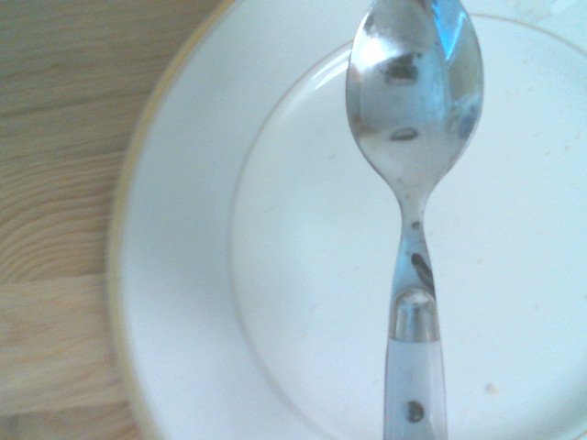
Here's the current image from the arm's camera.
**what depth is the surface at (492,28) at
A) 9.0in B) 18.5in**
A

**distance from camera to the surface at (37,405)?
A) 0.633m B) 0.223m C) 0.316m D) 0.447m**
B

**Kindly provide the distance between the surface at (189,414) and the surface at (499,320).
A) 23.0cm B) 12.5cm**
B

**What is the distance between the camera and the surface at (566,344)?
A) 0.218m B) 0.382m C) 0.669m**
A

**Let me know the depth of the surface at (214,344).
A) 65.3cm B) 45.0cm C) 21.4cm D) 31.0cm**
C

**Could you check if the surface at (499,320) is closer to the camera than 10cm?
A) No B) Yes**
A

